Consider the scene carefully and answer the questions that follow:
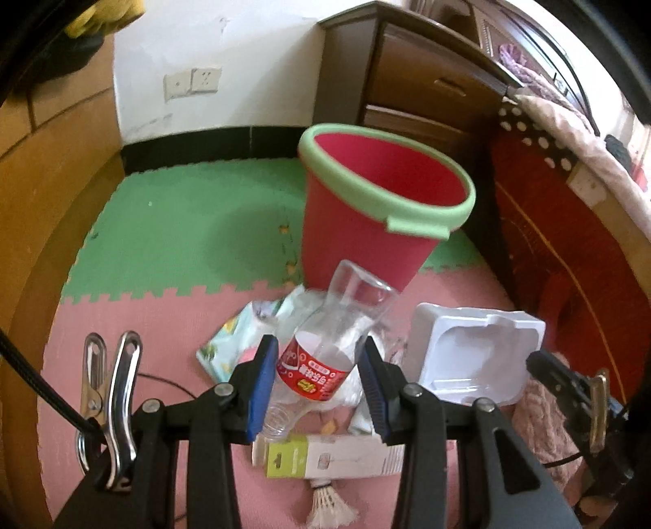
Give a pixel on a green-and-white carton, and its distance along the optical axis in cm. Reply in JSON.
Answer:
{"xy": [326, 456], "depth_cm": 24.0}

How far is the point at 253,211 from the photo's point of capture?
58.3cm

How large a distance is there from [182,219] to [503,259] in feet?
2.733

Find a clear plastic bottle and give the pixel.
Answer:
[330, 346]

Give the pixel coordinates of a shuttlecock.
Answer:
(326,505)

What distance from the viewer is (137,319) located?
35.8 cm

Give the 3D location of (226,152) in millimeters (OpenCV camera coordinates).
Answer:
(-302, -427, 737)

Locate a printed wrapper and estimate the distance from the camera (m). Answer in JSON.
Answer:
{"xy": [232, 342], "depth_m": 0.319}

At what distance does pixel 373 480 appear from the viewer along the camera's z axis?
0.838 ft

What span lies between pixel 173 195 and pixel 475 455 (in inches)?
29.84

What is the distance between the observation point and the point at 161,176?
0.659 m

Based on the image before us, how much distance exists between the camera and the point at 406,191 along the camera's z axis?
0.414m

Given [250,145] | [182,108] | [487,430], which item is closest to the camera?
[487,430]

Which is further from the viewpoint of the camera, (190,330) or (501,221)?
(501,221)

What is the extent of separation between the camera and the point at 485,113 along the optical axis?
0.417 meters

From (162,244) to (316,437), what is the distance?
1.592 ft

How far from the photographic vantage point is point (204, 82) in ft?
1.728

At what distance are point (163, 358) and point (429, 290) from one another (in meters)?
0.523

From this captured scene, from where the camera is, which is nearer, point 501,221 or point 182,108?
point 501,221

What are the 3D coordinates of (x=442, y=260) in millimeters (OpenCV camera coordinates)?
(322, -44, 570)

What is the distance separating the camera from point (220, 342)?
1.018 ft
